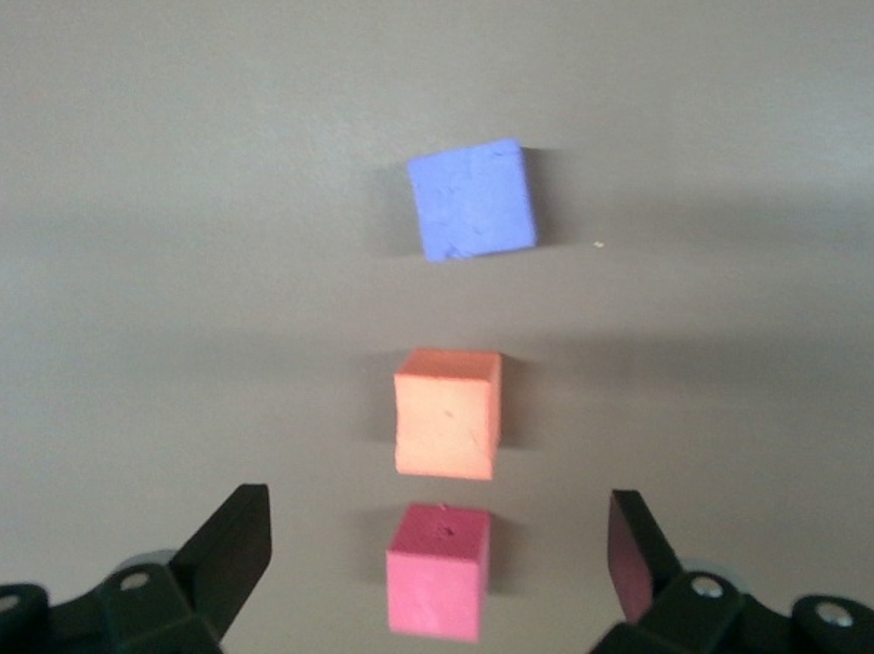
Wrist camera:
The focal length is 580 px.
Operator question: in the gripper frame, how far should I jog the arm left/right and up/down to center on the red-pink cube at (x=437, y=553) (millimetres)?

Move the gripper 16 millimetres to the left and 116 millimetres down.

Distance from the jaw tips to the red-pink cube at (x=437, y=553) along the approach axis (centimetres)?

That'd be 19.6 centimetres.

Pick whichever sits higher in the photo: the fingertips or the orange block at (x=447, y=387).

In the photo, the orange block at (x=447, y=387) appears higher than the fingertips.

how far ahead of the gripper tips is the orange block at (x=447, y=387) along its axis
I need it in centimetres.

About 17.7 centimetres, forward only.

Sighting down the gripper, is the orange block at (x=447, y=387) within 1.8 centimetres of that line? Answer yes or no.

yes

